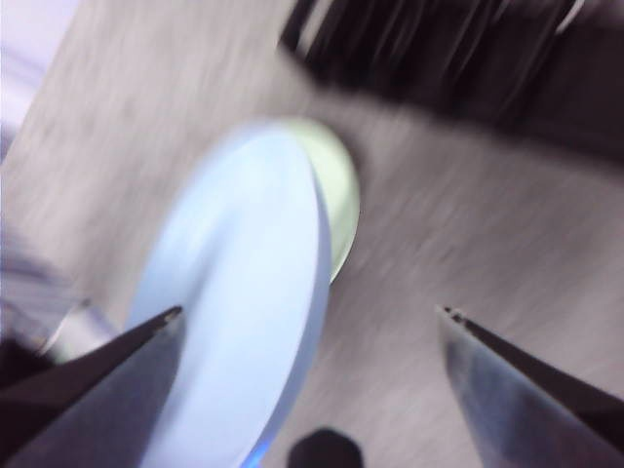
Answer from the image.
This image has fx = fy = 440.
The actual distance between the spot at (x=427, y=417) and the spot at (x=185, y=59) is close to 20.5 inches.
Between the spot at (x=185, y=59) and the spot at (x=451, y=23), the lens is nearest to the spot at (x=451, y=23).
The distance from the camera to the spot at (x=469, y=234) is 14.4 inches.
